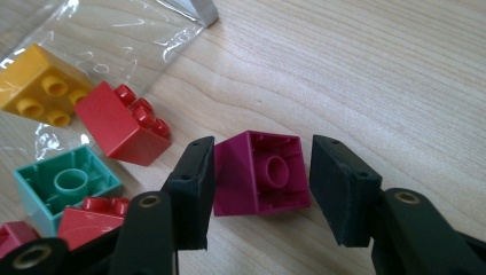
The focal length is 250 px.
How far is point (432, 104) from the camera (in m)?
0.115
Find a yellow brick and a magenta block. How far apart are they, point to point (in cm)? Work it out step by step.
Yellow brick: pixel (45, 85), depth ≈ 11.9 cm
Magenta block: pixel (261, 187), depth ≈ 8.9 cm
Gap in the image plane ≈ 11.0 cm
Depth gap = 11.9 - 8.9 = 3.0 cm
Total distance = √(gap in the image plane² + depth gap²) = √(11.0² + 3.0²) = 11.4 cm
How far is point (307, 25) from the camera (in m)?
0.135
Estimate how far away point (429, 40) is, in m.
0.123
